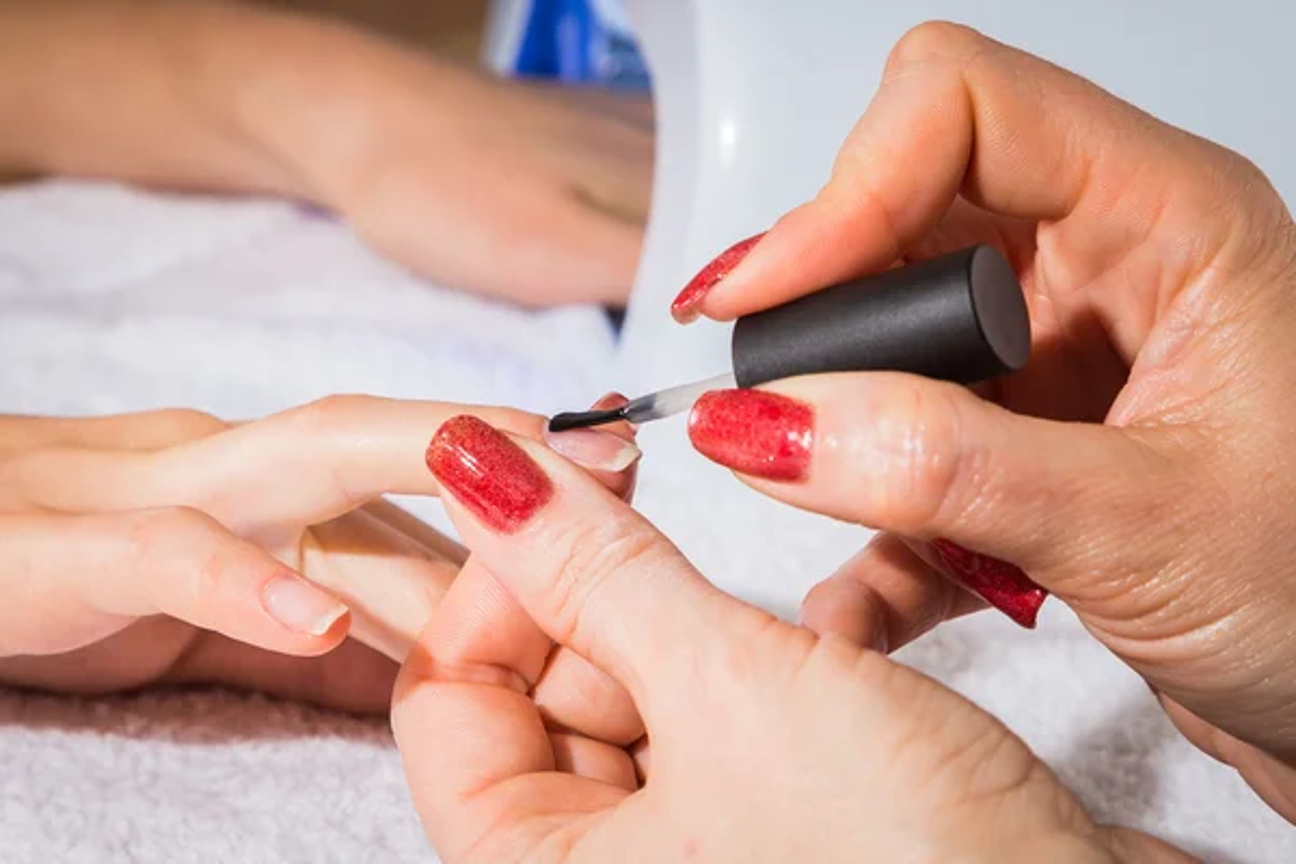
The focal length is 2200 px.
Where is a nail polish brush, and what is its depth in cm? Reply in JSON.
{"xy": [869, 333], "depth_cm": 27.2}
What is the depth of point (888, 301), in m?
0.271
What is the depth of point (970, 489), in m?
0.264
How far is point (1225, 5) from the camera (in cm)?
39.3
